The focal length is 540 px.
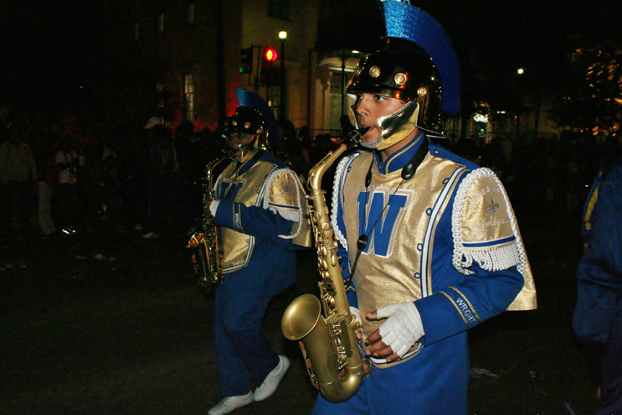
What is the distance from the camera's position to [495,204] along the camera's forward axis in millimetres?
2101

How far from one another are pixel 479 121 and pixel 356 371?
33647mm

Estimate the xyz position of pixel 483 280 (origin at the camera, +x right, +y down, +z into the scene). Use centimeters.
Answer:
(67, 28, 210)

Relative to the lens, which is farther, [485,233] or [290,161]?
[290,161]

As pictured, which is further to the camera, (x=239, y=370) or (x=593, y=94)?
(x=593, y=94)

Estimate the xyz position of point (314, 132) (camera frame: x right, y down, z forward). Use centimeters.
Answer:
(15, -328, 2387)

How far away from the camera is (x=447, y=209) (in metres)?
2.16

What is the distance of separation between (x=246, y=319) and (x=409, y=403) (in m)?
1.87

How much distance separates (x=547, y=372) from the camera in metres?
4.95

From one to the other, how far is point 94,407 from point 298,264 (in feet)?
16.6

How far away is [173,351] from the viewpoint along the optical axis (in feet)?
17.5

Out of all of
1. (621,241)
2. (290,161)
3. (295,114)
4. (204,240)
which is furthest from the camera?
(295,114)

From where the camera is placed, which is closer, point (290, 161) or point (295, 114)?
point (290, 161)

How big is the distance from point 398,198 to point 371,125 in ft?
1.13

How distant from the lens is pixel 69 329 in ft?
19.2

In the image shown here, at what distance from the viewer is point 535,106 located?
30.2m

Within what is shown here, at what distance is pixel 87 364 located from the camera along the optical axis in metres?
5.00

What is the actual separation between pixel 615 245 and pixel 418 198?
2.11 m

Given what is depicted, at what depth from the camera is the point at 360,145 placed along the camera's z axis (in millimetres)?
2552

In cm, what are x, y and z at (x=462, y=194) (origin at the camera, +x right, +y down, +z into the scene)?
(59, -5, 212)

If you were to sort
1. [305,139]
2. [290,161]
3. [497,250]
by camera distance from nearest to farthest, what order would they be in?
[497,250], [290,161], [305,139]

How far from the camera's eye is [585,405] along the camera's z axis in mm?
4366

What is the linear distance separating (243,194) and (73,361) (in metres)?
2.53
